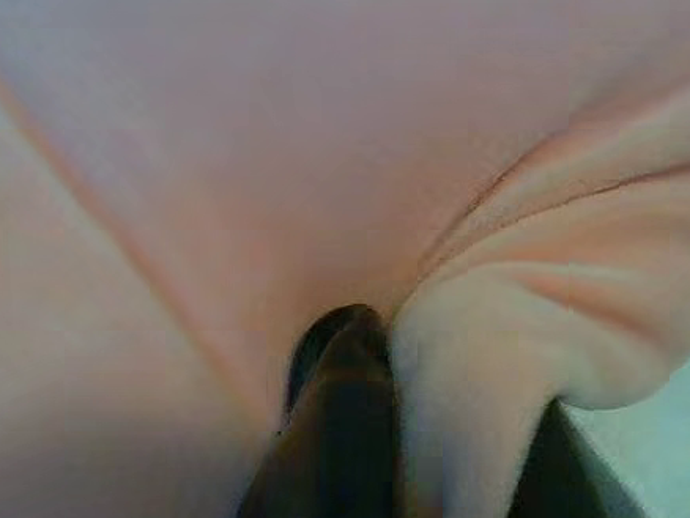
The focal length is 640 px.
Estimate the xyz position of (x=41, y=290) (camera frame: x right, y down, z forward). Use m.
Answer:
(-0.039, 0.004, 0.083)

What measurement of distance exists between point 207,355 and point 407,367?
3.0cm

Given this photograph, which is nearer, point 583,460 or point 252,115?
point 583,460

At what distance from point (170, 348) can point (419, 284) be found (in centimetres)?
3.4

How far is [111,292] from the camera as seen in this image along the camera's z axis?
3.34 inches

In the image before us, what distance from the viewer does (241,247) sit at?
0.298 ft

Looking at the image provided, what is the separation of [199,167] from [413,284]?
0.113ft

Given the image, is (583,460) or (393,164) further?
(393,164)

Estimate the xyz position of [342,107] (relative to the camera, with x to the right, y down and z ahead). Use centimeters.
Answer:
(0.0, -2.1, 9.1)

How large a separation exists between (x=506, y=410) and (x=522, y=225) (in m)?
0.035

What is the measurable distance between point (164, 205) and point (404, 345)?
3.9 cm

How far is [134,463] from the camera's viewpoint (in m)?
0.077

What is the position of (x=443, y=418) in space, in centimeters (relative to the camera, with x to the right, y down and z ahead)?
(1.0, 1.6, 6.3)

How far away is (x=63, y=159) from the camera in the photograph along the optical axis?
8.8 centimetres

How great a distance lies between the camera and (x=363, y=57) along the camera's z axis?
90 mm

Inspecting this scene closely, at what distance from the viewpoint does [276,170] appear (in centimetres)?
9.1

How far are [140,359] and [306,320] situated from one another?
0.023 meters

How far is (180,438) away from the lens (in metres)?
0.081

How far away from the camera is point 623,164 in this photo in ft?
0.302

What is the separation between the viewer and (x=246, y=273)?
9.0 cm

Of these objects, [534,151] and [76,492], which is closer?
[76,492]
